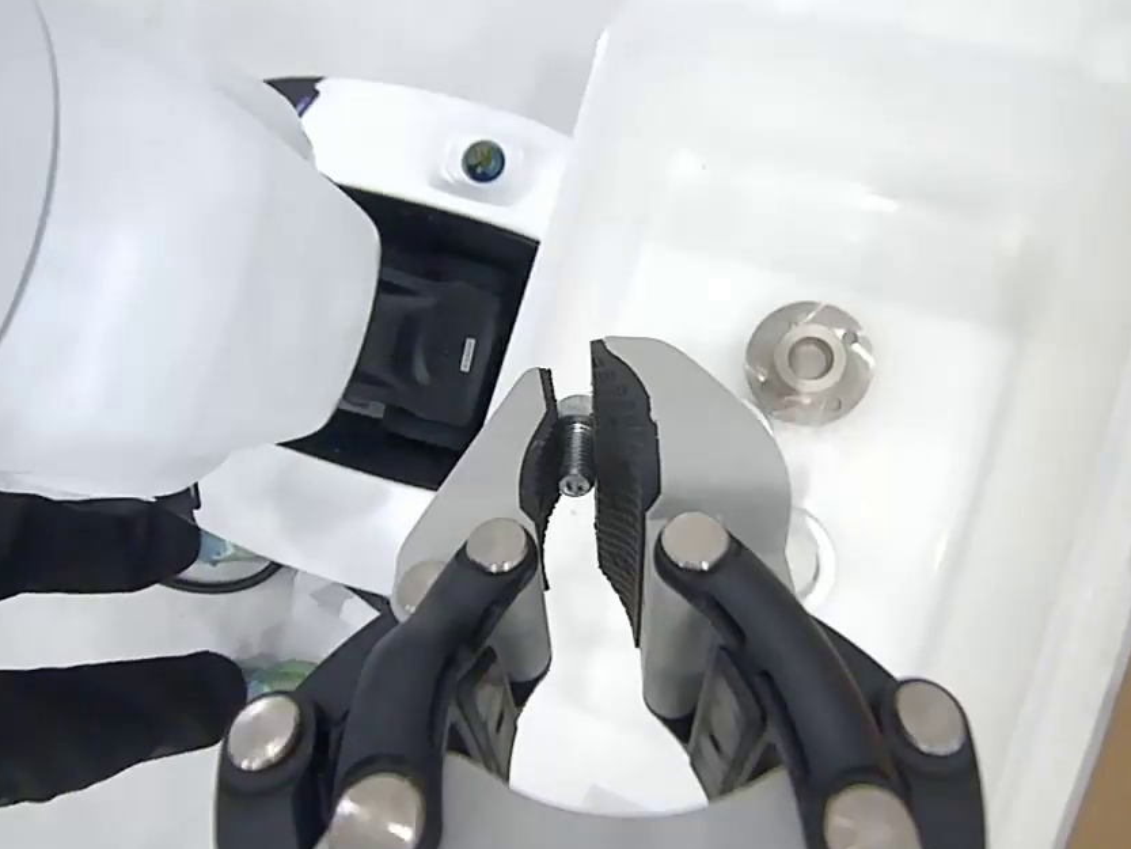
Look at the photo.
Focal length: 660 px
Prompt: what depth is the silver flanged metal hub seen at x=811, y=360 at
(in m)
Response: 0.281

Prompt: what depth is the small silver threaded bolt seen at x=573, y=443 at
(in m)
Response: 0.124

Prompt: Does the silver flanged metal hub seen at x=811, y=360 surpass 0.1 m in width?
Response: no

